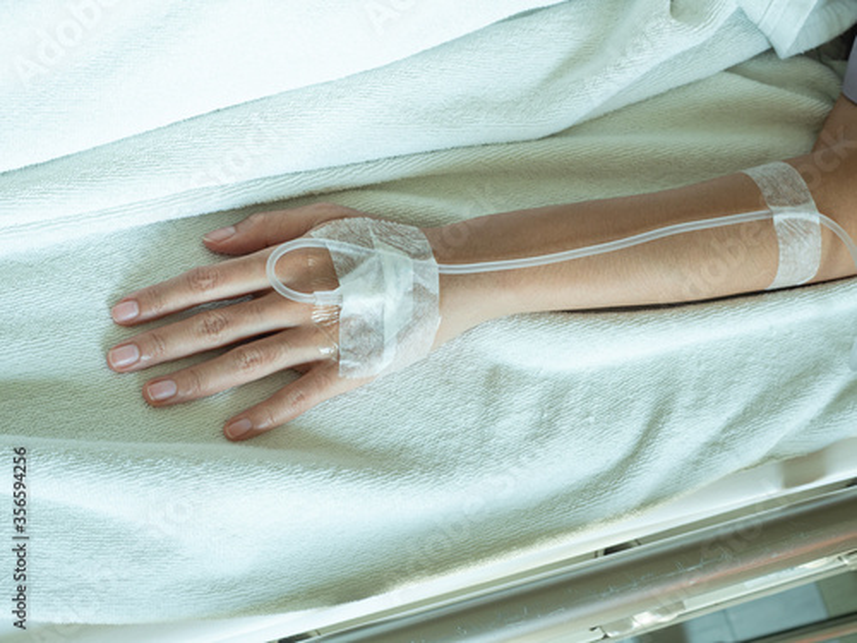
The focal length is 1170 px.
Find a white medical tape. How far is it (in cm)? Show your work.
Position in the image: (383, 294)
Endpoints: (374, 220), (393, 371)
Size in the image = sqrt((393 - 374)^2 + (371 - 220)^2) = 152 px
Physical size ≈ 7.6 cm
Depth = focal length * physical size / size in the image = 1170 * 7.6 / 152 = 58.5 cm
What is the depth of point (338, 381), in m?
0.584
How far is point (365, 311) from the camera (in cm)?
57.5
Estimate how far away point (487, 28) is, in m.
0.634
